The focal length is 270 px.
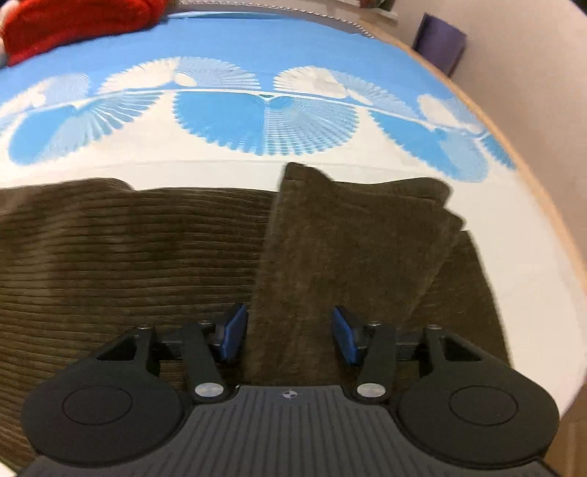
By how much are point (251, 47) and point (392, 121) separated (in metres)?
0.35

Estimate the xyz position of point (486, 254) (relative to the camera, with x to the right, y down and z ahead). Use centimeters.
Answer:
(23.0, 0.8, 26.4)

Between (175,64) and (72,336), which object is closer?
(72,336)

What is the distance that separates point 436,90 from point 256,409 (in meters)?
0.77

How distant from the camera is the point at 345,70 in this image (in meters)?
0.49

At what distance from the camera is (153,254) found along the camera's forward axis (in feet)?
0.47

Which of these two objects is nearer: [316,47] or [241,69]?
[241,69]

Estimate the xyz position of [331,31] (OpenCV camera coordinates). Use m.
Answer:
(0.140, -0.738, 0.717)

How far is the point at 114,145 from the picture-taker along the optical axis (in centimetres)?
24.1

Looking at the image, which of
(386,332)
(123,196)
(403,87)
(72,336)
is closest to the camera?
(386,332)

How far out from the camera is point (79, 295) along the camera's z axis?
0.12 m

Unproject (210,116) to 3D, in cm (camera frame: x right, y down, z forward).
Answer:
(-9.8, -15.8, 29.5)

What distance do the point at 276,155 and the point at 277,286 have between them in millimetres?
176

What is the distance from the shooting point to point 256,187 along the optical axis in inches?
9.56

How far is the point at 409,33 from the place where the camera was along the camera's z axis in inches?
35.71

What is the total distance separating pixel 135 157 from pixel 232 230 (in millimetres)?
158

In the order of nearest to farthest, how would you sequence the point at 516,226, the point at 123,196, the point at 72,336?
the point at 72,336 < the point at 123,196 < the point at 516,226

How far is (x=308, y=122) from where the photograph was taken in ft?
1.07

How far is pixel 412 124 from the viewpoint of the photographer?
0.40 m

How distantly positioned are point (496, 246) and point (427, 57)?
3.492 feet

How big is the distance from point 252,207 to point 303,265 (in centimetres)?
5.6

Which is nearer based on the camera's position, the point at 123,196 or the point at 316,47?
the point at 123,196

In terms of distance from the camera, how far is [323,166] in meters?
0.28
